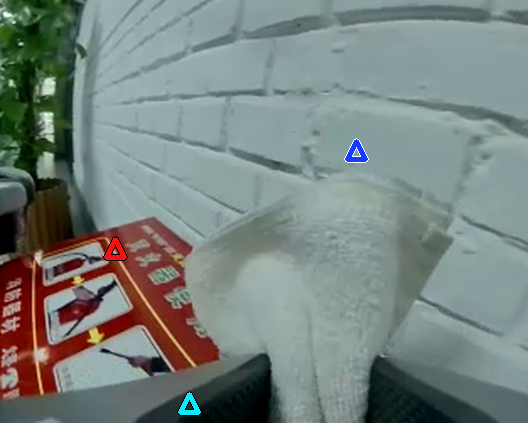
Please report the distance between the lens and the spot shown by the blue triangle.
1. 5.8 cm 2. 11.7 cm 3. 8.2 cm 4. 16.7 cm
4
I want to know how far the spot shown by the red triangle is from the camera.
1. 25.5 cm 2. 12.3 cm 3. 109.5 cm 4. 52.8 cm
1
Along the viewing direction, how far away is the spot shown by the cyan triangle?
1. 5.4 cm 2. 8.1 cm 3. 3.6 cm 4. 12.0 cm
1
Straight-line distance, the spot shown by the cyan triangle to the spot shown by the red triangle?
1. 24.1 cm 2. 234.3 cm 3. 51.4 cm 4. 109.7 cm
1
